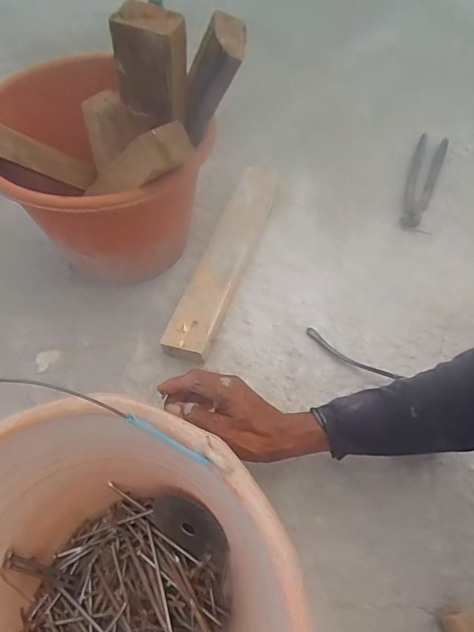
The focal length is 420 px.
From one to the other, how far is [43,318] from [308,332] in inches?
15.62

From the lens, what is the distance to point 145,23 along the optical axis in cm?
36.5

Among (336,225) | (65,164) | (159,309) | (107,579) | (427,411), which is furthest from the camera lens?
(336,225)

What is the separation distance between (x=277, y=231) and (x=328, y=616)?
515 millimetres

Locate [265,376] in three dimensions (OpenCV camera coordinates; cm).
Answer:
(3.9, 8.1, 56.4)

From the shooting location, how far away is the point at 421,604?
1.429ft

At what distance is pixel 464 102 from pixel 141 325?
2.264 feet

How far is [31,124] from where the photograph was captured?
23.31 inches

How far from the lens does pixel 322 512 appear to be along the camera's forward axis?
0.48 metres

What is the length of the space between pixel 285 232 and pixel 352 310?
174mm

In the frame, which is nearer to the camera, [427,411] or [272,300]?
[427,411]

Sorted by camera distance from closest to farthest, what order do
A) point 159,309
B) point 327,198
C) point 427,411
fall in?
point 427,411 → point 159,309 → point 327,198

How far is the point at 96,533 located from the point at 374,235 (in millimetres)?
578

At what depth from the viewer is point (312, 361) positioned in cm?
57.3

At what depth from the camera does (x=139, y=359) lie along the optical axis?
58.6 cm

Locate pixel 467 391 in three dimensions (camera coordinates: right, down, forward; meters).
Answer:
(0.202, 0.066, 0.371)

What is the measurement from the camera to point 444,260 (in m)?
0.68

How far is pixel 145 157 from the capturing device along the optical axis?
0.43 metres

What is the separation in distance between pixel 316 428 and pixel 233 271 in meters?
0.28

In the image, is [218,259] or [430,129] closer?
[218,259]

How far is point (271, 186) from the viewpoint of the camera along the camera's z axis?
74.1 centimetres

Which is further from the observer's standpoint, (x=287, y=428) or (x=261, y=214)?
(x=261, y=214)

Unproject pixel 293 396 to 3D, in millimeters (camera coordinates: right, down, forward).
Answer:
(73, 104, 549)
